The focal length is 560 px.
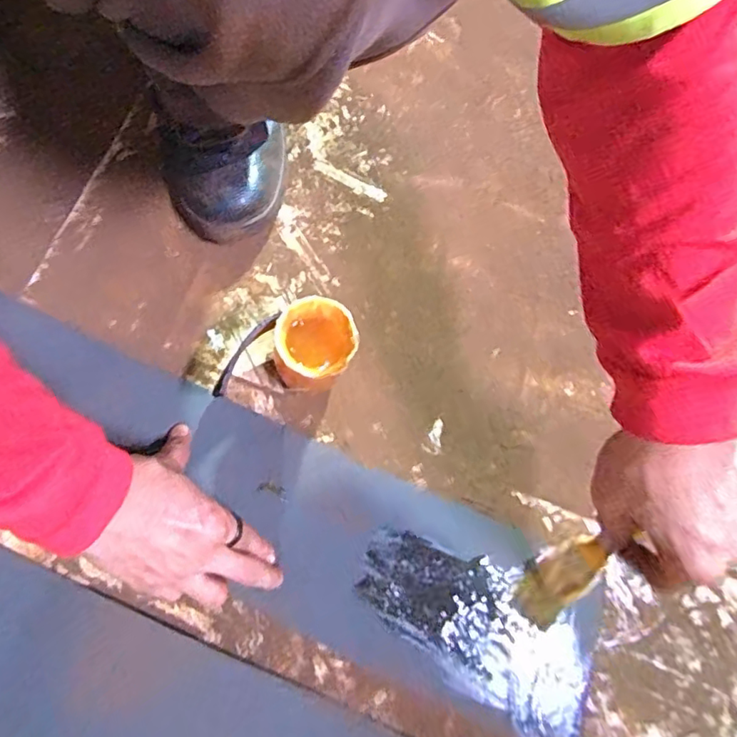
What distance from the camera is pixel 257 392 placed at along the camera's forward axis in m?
0.479

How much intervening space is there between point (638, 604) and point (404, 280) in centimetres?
30.4

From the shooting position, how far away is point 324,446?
47.8cm

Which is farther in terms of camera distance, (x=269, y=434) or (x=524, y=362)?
(x=524, y=362)

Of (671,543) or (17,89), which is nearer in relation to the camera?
(671,543)

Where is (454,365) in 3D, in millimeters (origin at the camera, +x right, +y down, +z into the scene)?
(70, -9, 515)

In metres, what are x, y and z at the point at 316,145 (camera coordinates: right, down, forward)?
(-0.053, -0.225, 0.529)

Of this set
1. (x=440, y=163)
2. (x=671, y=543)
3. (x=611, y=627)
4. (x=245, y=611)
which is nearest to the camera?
(x=671, y=543)

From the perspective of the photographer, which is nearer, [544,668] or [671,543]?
[671,543]

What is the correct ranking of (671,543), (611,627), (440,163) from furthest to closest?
(440,163)
(611,627)
(671,543)

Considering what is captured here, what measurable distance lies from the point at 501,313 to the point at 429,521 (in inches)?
7.45

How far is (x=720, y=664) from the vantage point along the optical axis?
50.7 centimetres

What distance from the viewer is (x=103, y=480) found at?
0.315 m

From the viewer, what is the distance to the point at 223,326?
484mm

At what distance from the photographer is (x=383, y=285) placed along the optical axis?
0.515 metres

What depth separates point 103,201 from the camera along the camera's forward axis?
0.482 metres

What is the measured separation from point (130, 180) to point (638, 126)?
421mm

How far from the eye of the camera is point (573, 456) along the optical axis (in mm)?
519

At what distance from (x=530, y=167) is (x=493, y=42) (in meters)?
0.155

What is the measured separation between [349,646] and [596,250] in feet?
1.072

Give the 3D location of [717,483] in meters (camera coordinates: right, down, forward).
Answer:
(0.180, 0.053, 0.344)

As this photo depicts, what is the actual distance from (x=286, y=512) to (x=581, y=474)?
9.64 inches

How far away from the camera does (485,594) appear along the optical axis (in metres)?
0.480
